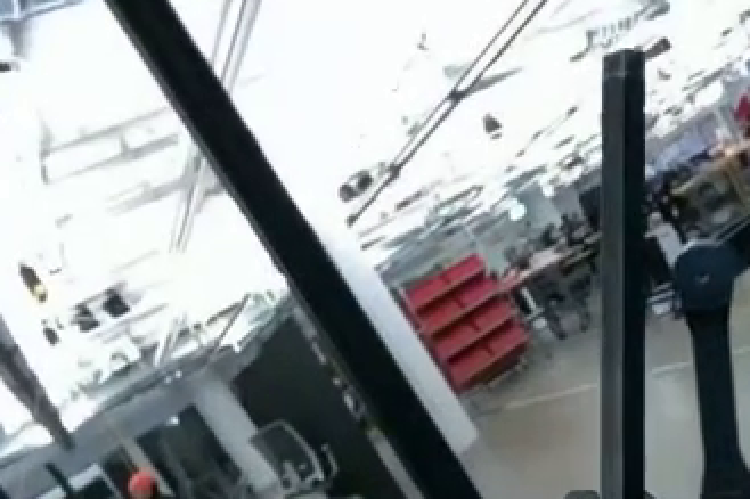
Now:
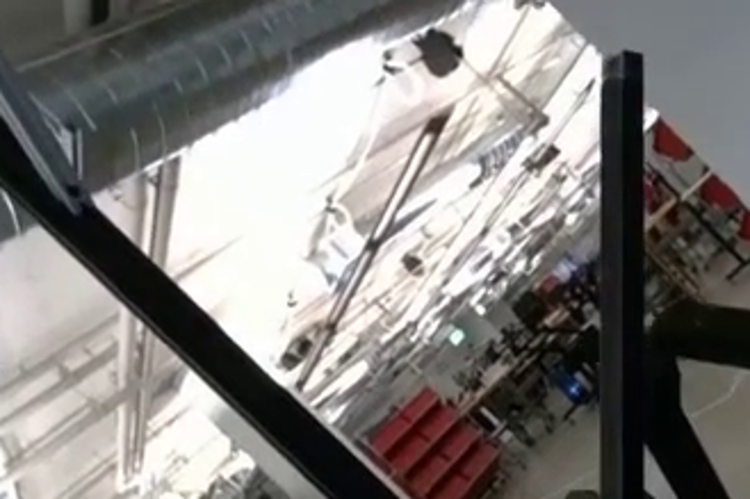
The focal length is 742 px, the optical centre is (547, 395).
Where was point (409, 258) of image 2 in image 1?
[489, 119]
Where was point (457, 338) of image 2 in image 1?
[517, 213]
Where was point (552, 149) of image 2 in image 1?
[665, 42]
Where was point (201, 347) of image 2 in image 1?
[231, 155]
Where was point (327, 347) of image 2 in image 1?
[387, 188]
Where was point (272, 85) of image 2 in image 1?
out of view
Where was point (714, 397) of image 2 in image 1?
out of view
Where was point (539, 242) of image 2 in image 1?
hidden
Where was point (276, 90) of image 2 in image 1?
out of view
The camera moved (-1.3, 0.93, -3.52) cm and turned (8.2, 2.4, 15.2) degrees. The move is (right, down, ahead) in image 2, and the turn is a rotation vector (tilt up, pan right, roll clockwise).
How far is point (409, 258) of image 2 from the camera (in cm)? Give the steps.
In image 1: (489, 119)
Lens distortion: small
Without the rotation = (489, 119) rotated by (-8.2, -2.4, -15.2) degrees = (406, 260)
Disparity in x = 406 - 409 = -3 px, too small to triangulate
Depth by eye: about 496.2 cm
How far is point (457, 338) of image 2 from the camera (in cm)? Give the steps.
In image 1: (517, 213)
Lens distortion: small
Without the rotation = (517, 213) rotated by (-8.2, -2.4, -15.2) degrees = (455, 339)
Disparity in x = 455 - 457 = -2 px, too small to triangulate
Depth by eye: about 514.7 cm
